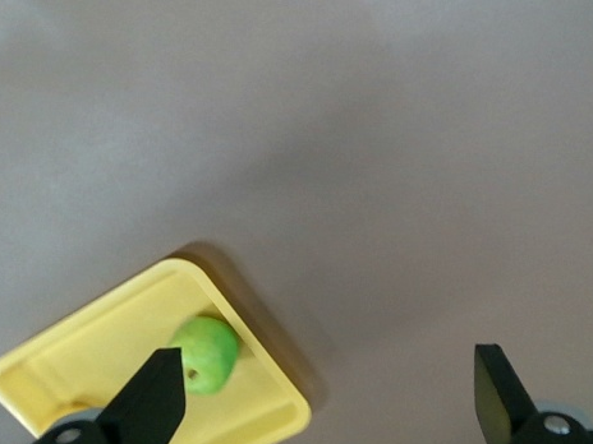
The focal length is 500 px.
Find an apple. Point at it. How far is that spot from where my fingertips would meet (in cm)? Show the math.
Where the fingertips would meet: pixel (329, 355), depth ≈ 16.4 cm
Apple: pixel (212, 352), depth ≈ 53.3 cm
Ahead = object depth − fingertip depth = 53.3 − 16.4 = 36.9 cm
Right of the fingertips ≈ -15.1 cm
Down from the fingertips ≈ 13.2 cm
Total distance = √(ahead² + right² + down²) = √(36.9² + (-15.1)² + 13.2²) = 42.0 cm
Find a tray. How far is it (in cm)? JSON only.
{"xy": [91, 359], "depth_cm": 61.1}
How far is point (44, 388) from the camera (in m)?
0.626
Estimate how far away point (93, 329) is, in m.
0.596
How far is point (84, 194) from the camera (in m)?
0.543
